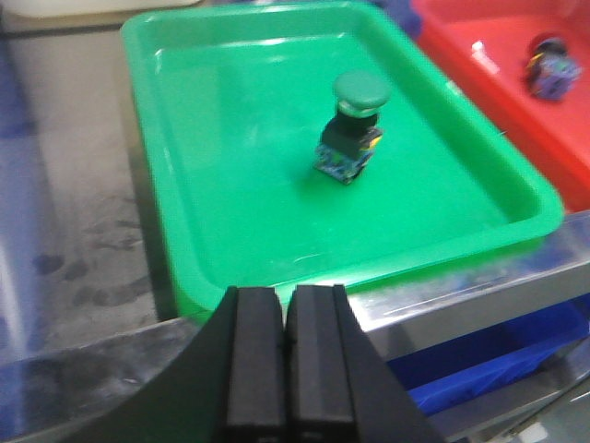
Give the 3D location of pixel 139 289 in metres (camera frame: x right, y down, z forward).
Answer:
(-0.086, 0.052, 0.271)

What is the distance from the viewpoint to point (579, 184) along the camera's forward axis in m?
0.35

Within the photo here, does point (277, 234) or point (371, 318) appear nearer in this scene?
point (371, 318)

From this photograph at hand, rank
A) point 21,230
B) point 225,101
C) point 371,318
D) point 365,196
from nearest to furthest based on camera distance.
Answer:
1. point 371,318
2. point 21,230
3. point 365,196
4. point 225,101

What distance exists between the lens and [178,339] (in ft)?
0.81

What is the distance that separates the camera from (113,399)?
0.731 ft

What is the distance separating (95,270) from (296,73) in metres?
0.26

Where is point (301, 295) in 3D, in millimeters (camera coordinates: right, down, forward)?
(4, 22, 105)

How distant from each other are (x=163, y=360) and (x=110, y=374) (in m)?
0.03

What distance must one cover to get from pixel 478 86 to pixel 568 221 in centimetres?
15.8

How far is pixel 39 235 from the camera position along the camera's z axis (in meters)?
0.29

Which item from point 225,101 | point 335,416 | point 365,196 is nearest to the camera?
point 335,416

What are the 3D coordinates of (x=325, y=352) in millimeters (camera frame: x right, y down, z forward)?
(8, 29, 87)

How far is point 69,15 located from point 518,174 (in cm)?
44.3

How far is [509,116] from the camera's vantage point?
394 millimetres

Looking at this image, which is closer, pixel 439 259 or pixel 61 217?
pixel 439 259

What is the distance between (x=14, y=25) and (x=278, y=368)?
0.50m

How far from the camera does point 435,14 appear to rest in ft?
1.66

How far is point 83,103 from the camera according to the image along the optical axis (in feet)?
1.26

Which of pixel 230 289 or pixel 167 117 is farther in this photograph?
pixel 167 117

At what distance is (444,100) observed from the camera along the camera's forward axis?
0.38 meters

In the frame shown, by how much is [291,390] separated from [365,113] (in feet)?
0.79

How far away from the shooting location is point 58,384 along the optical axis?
0.22 m
